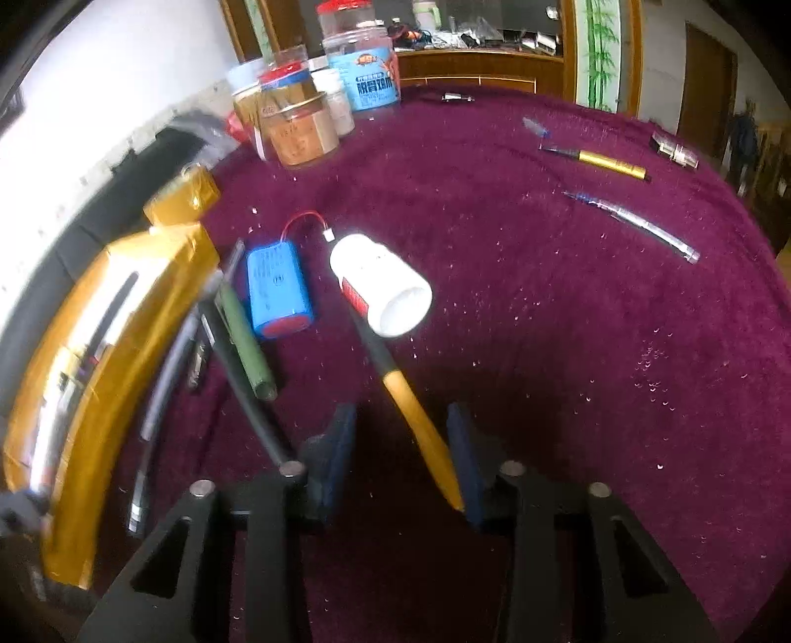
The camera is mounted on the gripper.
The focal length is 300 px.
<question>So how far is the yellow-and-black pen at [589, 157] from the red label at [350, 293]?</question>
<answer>about 30.4 cm</answer>
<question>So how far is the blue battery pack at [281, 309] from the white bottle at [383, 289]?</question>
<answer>about 6.1 cm</answer>
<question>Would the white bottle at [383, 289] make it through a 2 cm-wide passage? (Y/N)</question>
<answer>N</answer>
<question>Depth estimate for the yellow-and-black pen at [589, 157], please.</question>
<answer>about 24.1 cm</answer>
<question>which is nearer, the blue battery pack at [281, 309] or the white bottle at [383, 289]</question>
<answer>the white bottle</answer>
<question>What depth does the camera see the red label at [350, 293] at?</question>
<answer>about 14.7 cm</answer>
